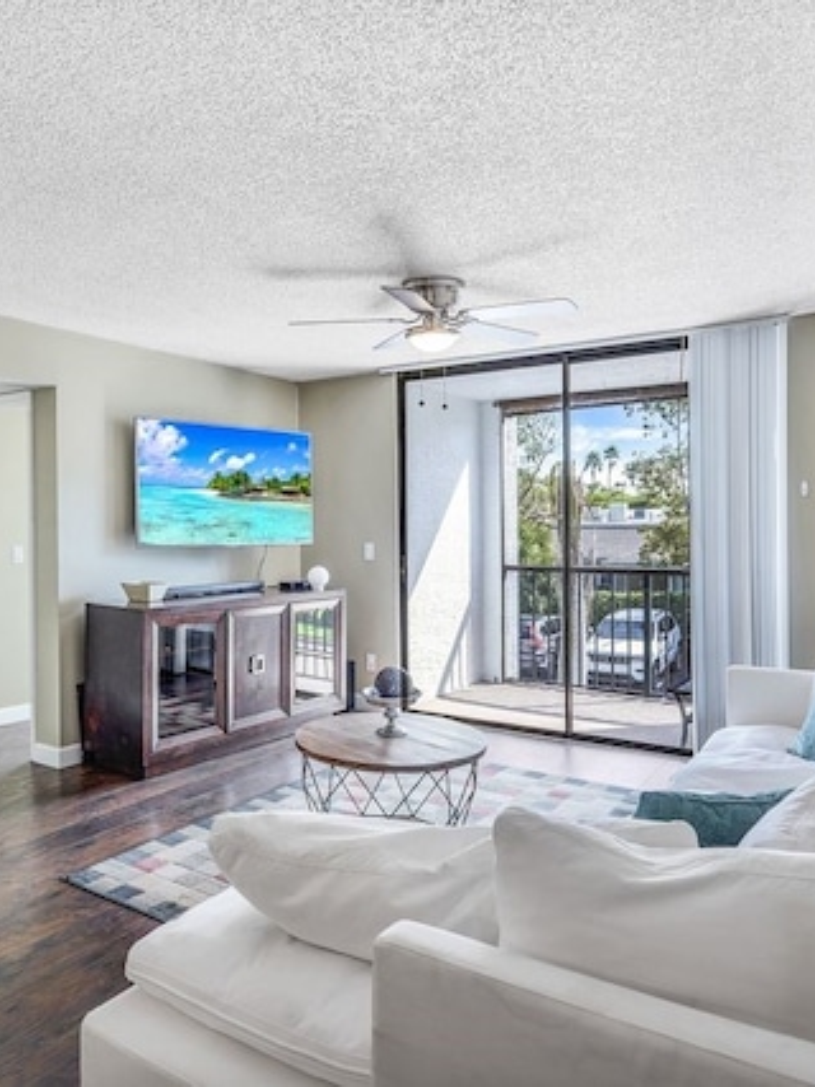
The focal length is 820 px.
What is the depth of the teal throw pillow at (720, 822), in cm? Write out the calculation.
Opposite edges: (637, 798), (785, 797)
True size ≈ 26.0 cm
Apparent size = √((785 − 637)² + (798 − 797)²) = 148 px
Distance = focal length × true size ÷ apparent size = 820 × 26.0 ÷ 148 = 144.1 cm
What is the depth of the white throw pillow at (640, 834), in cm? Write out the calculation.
Opposite edges: (586, 825), (696, 833)
True size ≈ 16.5 cm
Apparent size = √((696 − 586)² + (833 − 825)²) = 110 px
Distance = focal length × true size ÷ apparent size = 820 × 16.5 ÷ 110 = 123.0 cm
